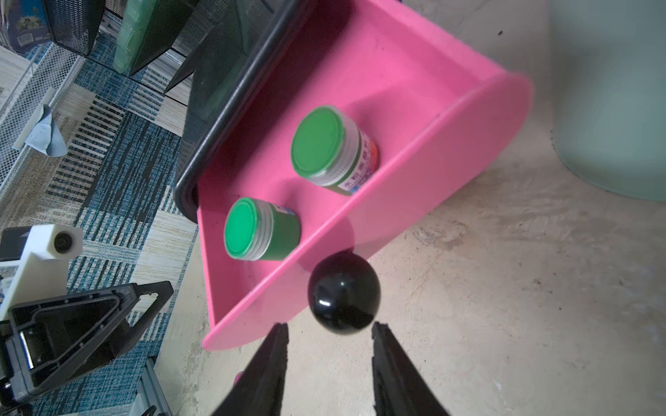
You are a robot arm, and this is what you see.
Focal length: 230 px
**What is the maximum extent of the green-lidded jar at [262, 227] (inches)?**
Approximately 1.8 inches

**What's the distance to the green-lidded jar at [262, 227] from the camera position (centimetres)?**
Approximately 12.7 centimetres

